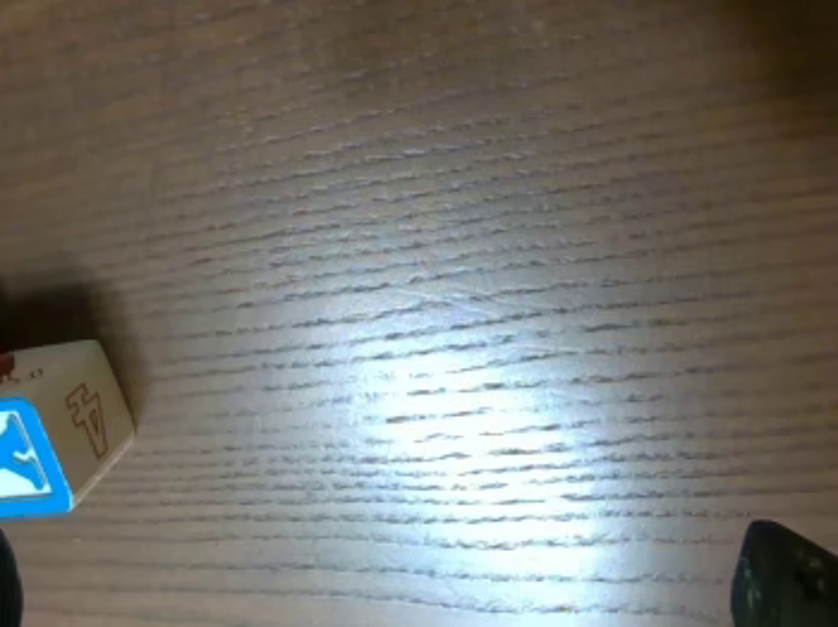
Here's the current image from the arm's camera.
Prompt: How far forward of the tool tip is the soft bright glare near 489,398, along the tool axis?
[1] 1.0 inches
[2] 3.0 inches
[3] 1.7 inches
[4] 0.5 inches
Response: [2] 3.0 inches

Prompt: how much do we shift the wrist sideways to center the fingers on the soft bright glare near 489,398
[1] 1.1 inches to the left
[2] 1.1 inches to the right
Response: [2] 1.1 inches to the right

